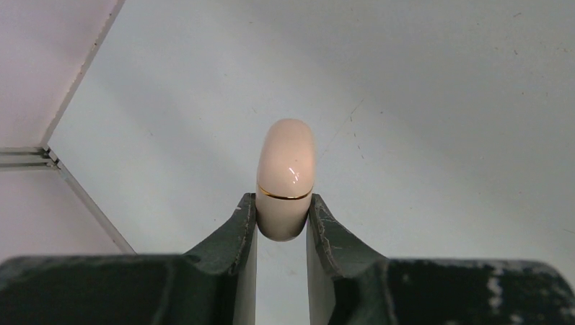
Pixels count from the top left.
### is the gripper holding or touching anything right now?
Yes, its fingertips are on either side of a small, smooth peach-coloured case.

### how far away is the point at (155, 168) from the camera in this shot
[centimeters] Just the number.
47.3

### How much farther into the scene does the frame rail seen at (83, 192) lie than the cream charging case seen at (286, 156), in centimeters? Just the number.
43.9

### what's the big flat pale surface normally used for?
putting things on to work

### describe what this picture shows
A wrist-camera view of two dark gripper fingers at a small rounded peach-coloured case with a seam across it, above a scuffed pale surface with metal rails at the left edge.

